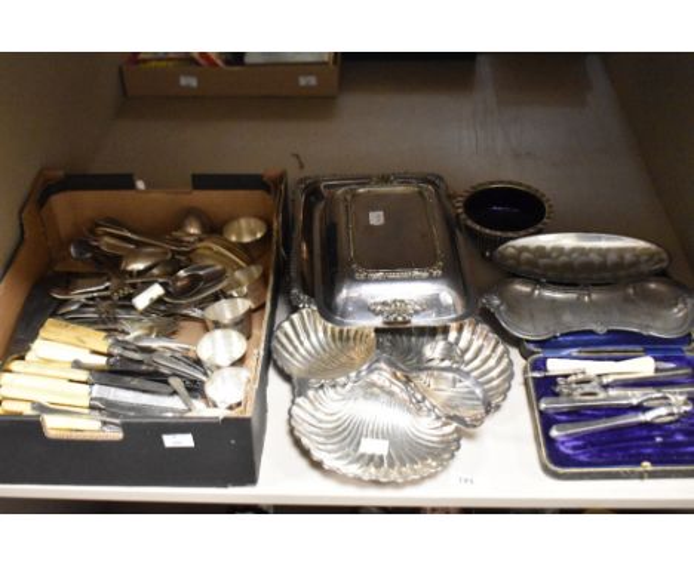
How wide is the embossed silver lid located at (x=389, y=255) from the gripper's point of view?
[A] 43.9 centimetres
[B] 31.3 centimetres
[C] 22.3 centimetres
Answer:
[C] 22.3 centimetres
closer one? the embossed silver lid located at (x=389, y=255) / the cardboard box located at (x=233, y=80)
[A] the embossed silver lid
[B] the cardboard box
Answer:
[A] the embossed silver lid
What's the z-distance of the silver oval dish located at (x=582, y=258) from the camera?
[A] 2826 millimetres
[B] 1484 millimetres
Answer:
[B] 1484 millimetres
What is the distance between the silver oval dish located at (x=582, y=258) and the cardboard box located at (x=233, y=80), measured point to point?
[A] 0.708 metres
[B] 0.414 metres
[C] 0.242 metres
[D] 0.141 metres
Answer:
[A] 0.708 metres
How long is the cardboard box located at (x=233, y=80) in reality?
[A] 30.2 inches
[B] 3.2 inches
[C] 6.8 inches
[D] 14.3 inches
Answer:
[D] 14.3 inches
